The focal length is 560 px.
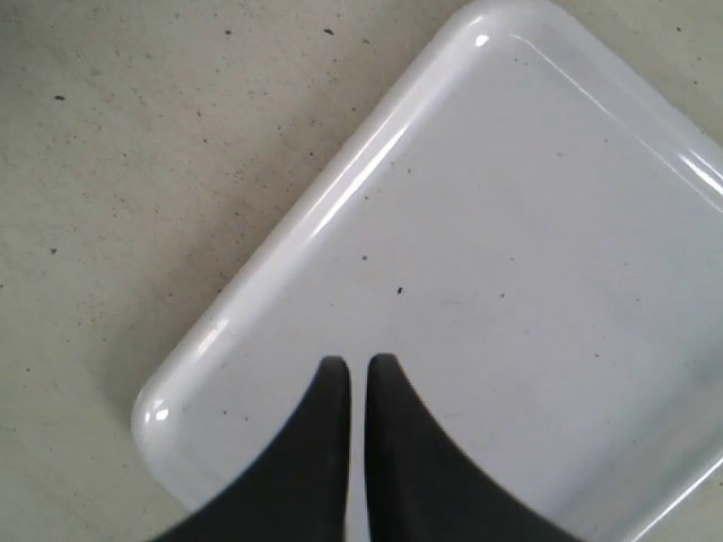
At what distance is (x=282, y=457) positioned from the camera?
78 mm

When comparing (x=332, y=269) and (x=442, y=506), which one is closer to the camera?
(x=442, y=506)

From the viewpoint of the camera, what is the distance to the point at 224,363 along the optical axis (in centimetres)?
25.5

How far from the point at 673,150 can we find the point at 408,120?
10.5 cm

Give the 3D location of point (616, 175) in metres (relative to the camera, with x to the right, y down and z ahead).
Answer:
(0.103, -0.029, 0.226)

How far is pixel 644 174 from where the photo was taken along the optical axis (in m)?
0.224

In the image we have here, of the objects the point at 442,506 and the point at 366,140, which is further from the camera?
the point at 366,140

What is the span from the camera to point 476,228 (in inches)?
9.26

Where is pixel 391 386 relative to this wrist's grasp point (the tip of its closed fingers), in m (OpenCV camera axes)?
(0.006, -0.007, -0.020)

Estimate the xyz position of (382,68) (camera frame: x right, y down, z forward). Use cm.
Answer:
(0.9, -7.5, 23.4)

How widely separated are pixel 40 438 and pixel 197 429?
0.081 meters

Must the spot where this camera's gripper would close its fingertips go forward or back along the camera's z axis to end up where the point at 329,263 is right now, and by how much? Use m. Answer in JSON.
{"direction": "forward", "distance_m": 0.124}

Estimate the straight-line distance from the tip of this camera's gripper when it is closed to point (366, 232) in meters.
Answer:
0.127

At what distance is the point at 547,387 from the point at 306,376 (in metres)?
0.105

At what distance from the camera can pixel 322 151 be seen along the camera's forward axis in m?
0.241

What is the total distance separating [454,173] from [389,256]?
0.148ft

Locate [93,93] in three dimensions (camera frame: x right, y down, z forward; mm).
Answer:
(-118, -68, 250)

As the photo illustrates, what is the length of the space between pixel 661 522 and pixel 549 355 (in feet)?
0.280

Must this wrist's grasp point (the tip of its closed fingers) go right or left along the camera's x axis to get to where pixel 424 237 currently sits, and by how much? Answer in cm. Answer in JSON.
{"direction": "right", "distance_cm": 2.8}

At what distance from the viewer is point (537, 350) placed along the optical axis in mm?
238

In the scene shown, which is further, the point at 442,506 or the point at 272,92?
the point at 272,92

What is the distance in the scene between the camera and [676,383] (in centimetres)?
23.3

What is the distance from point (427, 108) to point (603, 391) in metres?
0.140

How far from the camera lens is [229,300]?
0.247m

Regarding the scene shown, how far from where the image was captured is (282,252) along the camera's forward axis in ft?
0.794
